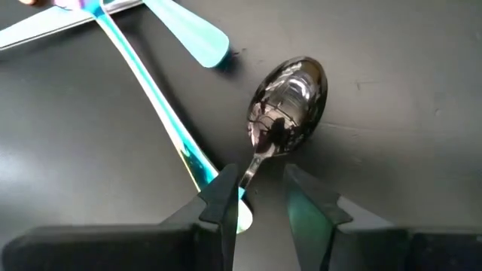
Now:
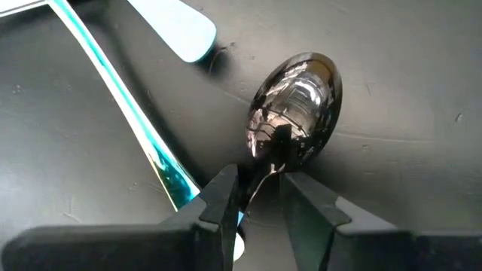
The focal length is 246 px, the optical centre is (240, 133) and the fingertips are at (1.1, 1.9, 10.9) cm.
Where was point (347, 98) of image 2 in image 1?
[337, 94]
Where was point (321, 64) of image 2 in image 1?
[312, 64]
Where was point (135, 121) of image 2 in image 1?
[166, 114]
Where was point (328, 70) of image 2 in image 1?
[317, 70]
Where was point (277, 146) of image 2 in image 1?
[275, 134]
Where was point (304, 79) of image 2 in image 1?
[298, 77]
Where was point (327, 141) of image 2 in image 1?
[314, 130]
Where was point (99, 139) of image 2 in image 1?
[136, 131]
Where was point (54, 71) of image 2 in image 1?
[98, 73]
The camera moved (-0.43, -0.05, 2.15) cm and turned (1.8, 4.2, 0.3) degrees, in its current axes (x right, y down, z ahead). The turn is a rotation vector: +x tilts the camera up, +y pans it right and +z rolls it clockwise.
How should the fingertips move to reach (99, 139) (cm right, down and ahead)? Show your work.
Same point in image 1: (136, 131)
Lens distortion: small
With the camera's turn undone = (136, 131) rotated by (-1.8, -4.2, -0.3) degrees = (114, 139)
Shift in x = 114 - 99 = 15 px
Pixels from centre = 114 - 240 = -126 px
Depth = (focal length * move right - pixels from centre * move ahead) / shift = (246 * (-0.43) - (-126) * 2.15) / 15 = (-105.78 - (-270.9)) / 15 = 165.12 / 15 = 11.0 cm
Right of the camera = (x - centre x) * depth / focal length = (99 - 240) * 11.0 / 246 = -6.3 cm
Down from the camera = (y - centre y) * depth / focal length = (139 - 133) * 11.0 / 246 = 0.3 cm
Offset = (right, down, depth) - fingertips = (-6.3, 0.3, 11.0) - (1.1, 1.9, 10.9) = (-7.4, -1.6, 0.1) cm
Between the fingers? no
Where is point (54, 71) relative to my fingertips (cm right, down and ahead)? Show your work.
Same point in image 1: (98, 73)
Lens distortion: small
With the camera's turn undone = (98, 73) rotated by (-1.8, -4.2, -0.3) degrees = (74, 79)
Shift in x = 74 - 54 = 20 px
Pixels from centre = 74 - 240 = -166 px
Depth = (focal length * move right - pixels from centre * move ahead) / shift = (246 * (-0.43) - (-166) * 2.15) / 20 = (-105.78 - (-356.9)) / 20 = 251.12 / 20 = 12.6 cm
Right of the camera = (x - centre x) * depth / focal length = (54 - 240) * 12.6 / 246 = -9.5 cm
Down from the camera = (y - centre y) * depth / focal length = (71 - 133) * 12.6 / 246 = -3.2 cm
Offset = (right, down, depth) - fingertips = (-9.5, -3.2, 12.6) - (1.1, 1.9, 10.9) = (-10.6, -5.1, 1.7) cm
Between the fingers? no
